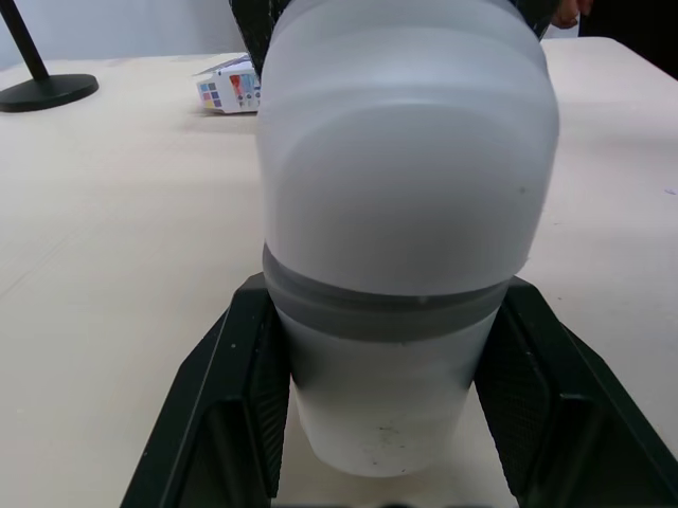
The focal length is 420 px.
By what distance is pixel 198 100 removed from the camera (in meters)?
0.381

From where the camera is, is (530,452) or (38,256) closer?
(530,452)

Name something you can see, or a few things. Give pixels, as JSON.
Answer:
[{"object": "grey band", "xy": [317, 303]}]

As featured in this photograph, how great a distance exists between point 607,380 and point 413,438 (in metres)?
0.037

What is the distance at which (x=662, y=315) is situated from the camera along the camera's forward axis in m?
0.144

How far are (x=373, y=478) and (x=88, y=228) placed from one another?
0.203m

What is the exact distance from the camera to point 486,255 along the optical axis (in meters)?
0.057

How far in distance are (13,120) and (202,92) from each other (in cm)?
20.5

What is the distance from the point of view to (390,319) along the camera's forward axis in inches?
2.38

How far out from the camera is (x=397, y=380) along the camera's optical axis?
6.9cm

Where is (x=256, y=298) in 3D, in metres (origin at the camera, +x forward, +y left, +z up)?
(0.073, 0.015, -0.008)

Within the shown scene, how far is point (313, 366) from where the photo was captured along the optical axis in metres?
0.073

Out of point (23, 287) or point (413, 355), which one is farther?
point (23, 287)

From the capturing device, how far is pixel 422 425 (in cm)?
8.0

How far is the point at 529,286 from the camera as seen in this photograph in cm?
7.5

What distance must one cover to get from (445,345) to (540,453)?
0.022 m

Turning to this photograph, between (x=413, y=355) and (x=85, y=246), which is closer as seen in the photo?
(x=413, y=355)

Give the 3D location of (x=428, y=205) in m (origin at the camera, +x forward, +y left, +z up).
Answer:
(0.054, -0.011, 0.006)
